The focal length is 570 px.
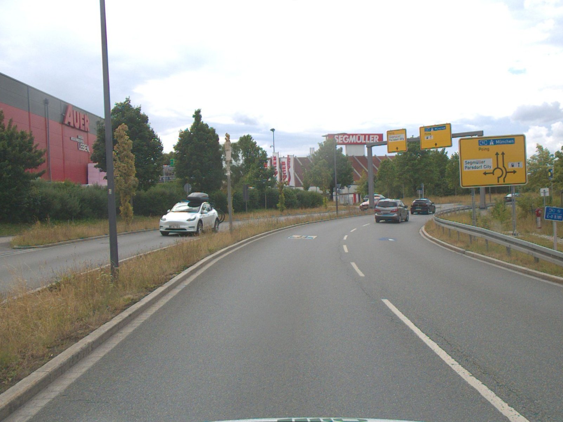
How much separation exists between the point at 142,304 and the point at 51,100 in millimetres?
52952

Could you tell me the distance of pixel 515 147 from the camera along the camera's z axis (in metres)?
23.4

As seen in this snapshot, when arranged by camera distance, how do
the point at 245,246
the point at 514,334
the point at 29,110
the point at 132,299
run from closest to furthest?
the point at 514,334
the point at 132,299
the point at 245,246
the point at 29,110

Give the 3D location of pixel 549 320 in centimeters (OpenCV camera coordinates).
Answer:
(367, 143, 771)

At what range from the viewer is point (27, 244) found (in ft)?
66.8

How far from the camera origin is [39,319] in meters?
6.98

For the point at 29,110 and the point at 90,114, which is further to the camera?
the point at 90,114

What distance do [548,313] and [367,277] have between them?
15.0ft

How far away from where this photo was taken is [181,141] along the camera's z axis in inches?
2245

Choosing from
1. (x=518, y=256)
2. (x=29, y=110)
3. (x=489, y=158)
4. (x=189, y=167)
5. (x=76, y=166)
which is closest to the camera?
(x=518, y=256)

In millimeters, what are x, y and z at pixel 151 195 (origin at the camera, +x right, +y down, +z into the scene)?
(-11254, -1264, 49506)

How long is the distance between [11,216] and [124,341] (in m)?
31.7

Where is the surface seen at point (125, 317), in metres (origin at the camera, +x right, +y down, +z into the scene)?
(-1.96, 1.27, 7.17)

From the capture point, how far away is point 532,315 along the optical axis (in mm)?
8098

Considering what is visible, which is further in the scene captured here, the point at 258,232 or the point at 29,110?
the point at 29,110

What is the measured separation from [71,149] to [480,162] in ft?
156

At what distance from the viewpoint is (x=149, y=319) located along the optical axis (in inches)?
297

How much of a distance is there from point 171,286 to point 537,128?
18.5 m

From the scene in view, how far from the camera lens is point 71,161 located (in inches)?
2353

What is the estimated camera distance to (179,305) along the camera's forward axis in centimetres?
853

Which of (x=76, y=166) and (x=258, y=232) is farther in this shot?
(x=76, y=166)

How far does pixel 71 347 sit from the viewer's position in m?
5.74

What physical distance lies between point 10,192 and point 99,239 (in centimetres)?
990
